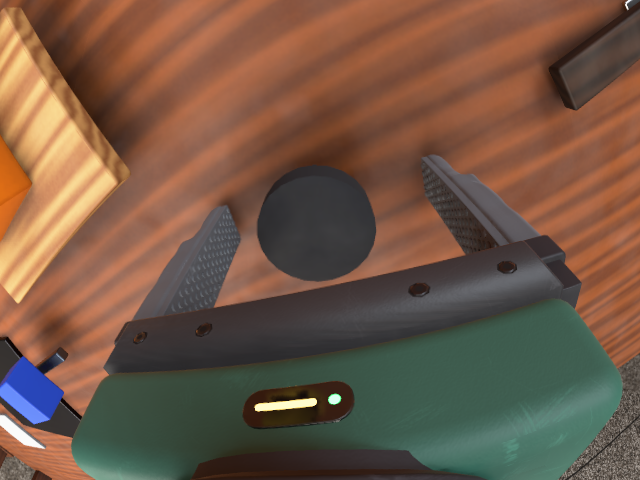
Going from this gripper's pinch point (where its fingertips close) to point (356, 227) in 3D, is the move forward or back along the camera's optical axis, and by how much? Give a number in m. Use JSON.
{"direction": "back", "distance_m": 0.037}

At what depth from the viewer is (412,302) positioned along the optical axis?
65 mm

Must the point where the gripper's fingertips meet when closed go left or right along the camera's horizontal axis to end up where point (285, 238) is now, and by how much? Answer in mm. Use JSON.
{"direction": "left", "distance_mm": 19}

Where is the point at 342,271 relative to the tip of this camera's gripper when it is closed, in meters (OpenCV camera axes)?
(0.007, 0.038, -0.022)

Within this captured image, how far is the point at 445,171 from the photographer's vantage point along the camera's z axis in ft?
0.475

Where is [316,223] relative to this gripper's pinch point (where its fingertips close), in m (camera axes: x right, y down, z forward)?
(-0.005, 0.015, -0.038)

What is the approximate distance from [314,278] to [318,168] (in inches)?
2.13

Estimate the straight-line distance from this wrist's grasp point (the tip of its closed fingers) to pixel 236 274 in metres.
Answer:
0.082

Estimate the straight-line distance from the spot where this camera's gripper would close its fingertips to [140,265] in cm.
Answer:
14.2

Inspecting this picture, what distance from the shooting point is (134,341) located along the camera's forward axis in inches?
3.00

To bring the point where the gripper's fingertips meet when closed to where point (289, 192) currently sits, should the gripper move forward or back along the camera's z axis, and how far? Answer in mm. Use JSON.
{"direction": "back", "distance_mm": 42}

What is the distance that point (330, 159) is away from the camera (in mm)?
178

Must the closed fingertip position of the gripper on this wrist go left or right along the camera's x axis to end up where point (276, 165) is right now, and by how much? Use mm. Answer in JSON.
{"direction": "left", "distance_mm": 28}

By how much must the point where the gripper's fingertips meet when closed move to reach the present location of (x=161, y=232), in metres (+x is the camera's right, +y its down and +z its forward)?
(-0.107, 0.018, 0.017)

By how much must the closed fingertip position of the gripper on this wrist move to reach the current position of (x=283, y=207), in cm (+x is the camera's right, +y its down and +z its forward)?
(-1.9, 0.8, -4.1)

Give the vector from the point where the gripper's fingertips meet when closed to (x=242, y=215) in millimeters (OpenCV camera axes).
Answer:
(-50, 8, 11)

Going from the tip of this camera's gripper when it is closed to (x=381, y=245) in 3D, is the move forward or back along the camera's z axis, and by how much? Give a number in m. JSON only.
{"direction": "forward", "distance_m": 0.021}

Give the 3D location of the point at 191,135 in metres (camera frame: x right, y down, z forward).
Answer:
(-0.072, -0.058, 0.171)

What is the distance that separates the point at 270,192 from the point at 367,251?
5.3 centimetres

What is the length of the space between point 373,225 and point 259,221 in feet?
0.172
